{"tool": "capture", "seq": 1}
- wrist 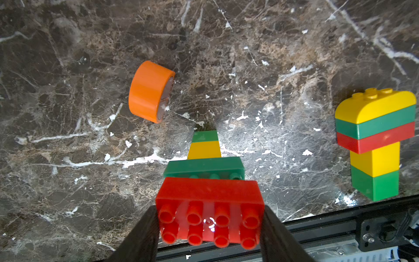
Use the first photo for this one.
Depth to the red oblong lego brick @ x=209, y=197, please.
86 mm

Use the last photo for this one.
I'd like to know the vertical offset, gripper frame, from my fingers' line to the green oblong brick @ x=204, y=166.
up 14 mm

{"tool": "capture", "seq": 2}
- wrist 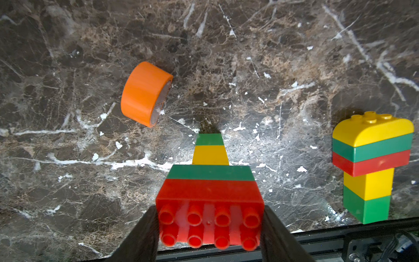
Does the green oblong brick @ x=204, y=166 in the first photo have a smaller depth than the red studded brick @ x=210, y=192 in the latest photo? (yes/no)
no

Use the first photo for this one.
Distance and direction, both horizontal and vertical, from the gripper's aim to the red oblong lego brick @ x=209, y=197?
right 1 mm, up 17 mm

